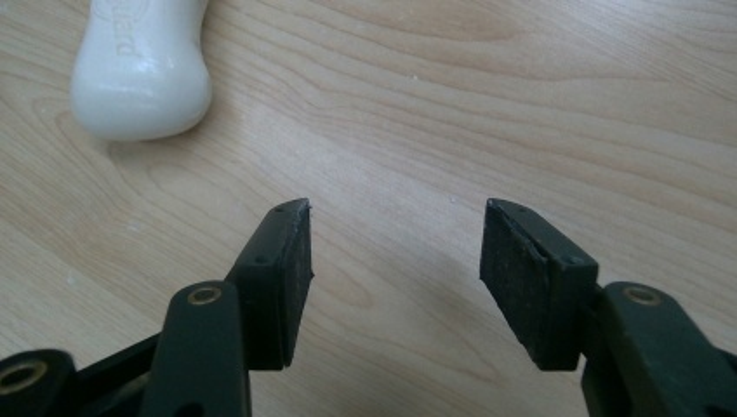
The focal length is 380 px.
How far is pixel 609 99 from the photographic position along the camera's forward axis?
147 millimetres

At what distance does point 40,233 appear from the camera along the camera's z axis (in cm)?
14.8

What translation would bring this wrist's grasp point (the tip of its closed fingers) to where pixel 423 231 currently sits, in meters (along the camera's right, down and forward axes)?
(0.011, 0.002, 0.025)

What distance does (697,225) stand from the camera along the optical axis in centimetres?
13.1

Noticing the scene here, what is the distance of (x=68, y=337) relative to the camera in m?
0.136

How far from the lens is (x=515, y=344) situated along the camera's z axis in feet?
0.408

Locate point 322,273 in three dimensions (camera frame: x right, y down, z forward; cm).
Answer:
(-1.6, 2.4, 13.6)

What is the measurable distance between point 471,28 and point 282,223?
0.126 m

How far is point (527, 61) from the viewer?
0.505ft

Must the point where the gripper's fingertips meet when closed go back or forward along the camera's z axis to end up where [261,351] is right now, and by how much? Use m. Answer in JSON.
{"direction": "back", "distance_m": 0.039}

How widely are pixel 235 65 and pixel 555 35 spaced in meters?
0.136

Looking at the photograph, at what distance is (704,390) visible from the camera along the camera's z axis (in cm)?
4.7

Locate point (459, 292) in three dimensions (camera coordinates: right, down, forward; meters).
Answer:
(0.032, 0.029, 0.130)

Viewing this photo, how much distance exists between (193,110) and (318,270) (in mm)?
76

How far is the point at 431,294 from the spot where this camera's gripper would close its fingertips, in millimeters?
33

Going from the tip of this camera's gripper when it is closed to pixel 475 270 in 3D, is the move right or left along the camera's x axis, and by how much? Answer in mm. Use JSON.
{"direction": "right", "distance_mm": 29}

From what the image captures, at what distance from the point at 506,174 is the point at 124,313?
0.150m

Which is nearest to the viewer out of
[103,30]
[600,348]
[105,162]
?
[600,348]

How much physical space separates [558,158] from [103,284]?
0.177 metres

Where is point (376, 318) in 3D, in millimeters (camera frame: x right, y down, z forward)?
(3, 38, 130)

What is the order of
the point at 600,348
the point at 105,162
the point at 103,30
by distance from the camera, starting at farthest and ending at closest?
1. the point at 105,162
2. the point at 103,30
3. the point at 600,348

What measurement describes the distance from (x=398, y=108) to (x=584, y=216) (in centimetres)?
8.0

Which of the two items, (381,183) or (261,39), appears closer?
(381,183)

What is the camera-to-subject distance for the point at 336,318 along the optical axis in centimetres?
13.1

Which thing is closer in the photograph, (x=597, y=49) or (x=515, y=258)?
(x=515, y=258)

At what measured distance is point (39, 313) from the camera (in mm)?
139

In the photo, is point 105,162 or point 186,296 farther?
point 105,162
